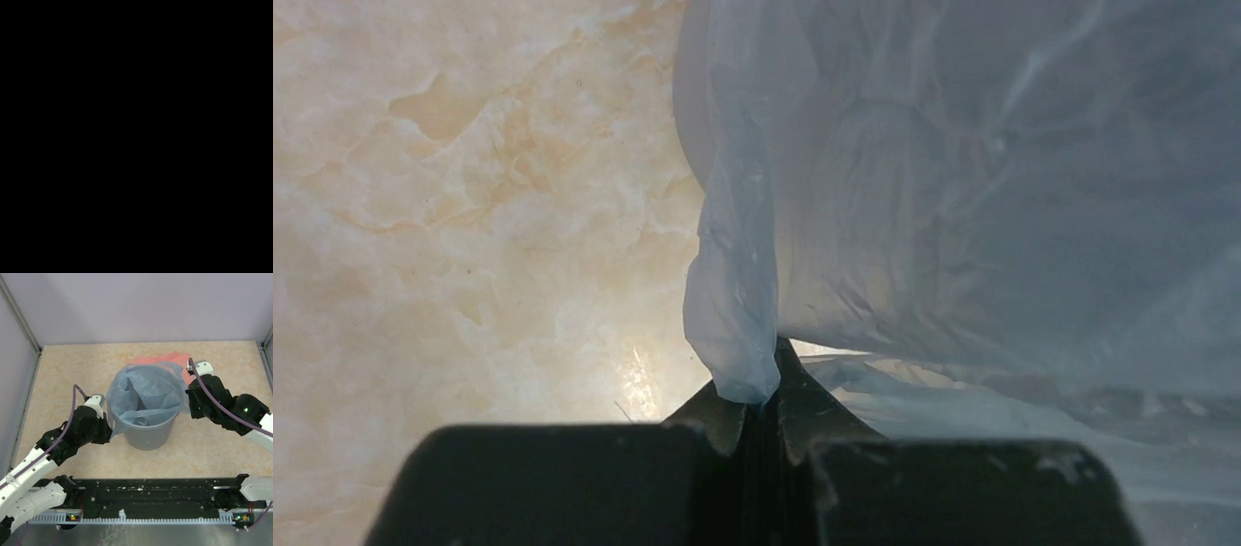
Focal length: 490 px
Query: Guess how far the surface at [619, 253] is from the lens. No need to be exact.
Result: The surface at [619, 253] sits about 28 cm away.
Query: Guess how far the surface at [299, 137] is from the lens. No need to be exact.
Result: The surface at [299, 137] sits about 23 cm away.
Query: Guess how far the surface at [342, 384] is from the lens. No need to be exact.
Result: The surface at [342, 384] sits about 24 cm away.
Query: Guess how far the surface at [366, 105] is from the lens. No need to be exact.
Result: The surface at [366, 105] sits about 23 cm away.
